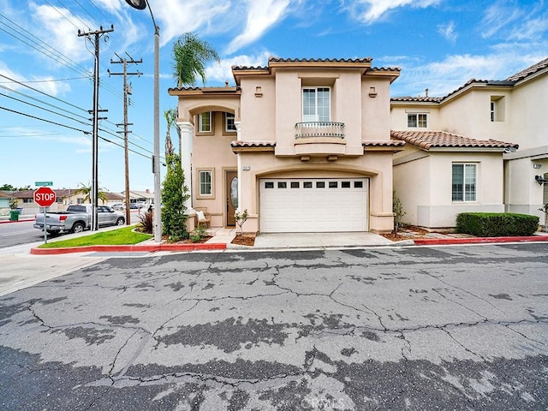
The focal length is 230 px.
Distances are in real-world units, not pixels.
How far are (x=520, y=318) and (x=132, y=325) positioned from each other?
5.78 meters

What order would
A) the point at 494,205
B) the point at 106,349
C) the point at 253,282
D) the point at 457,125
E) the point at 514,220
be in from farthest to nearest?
the point at 457,125, the point at 494,205, the point at 514,220, the point at 253,282, the point at 106,349

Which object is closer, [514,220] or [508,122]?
[514,220]

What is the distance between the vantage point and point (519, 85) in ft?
40.0

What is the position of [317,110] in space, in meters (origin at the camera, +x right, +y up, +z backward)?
(1.99, 4.40, -10.47)

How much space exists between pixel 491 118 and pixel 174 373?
18.5 meters

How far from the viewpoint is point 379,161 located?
10344 mm

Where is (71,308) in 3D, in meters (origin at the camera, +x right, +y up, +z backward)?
(-3.53, -1.80, -3.96)

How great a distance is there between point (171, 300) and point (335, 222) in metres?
8.16

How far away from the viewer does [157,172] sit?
352 inches

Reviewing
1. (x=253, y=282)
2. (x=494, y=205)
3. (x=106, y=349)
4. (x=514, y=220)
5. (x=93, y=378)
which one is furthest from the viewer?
(x=494, y=205)

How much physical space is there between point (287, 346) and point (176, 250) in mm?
6454

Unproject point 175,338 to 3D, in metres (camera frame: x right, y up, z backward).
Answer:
(-1.31, -1.78, -3.03)

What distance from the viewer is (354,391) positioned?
84.6 inches

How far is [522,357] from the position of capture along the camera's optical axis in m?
2.59

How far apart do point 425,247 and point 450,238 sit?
1673mm

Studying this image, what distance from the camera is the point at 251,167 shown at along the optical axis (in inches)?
396

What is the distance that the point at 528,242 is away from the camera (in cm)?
868

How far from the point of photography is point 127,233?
1098 cm

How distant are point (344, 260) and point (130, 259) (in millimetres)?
6526

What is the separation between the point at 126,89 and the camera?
1642 cm

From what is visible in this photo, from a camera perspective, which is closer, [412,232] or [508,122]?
[412,232]

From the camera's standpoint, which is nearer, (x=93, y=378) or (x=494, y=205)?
(x=93, y=378)
